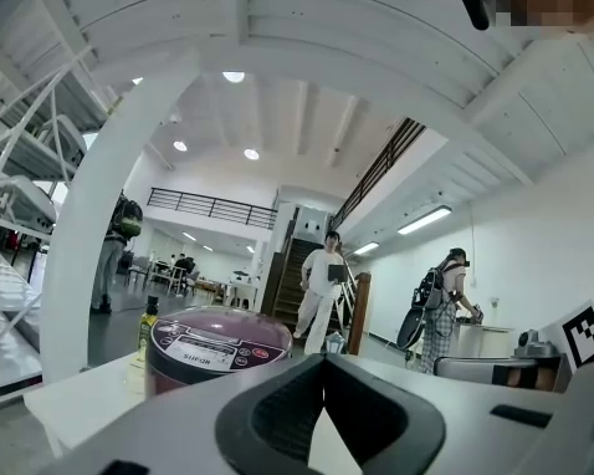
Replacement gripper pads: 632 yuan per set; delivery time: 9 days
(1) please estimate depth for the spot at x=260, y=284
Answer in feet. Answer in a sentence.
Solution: The camera is 8.6 feet from the spot at x=260, y=284.
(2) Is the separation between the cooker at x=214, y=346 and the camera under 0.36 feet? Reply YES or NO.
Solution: NO
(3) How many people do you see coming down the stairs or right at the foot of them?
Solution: There is one person there.
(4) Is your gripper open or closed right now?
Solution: Closed, or nearly so
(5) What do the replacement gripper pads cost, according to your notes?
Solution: The replacement gripper pads cost 632 yuan per set.
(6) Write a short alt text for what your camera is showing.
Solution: A fisheye view past a gripper shows an appliance on a white table, with people moving around a bright, white two-level room.
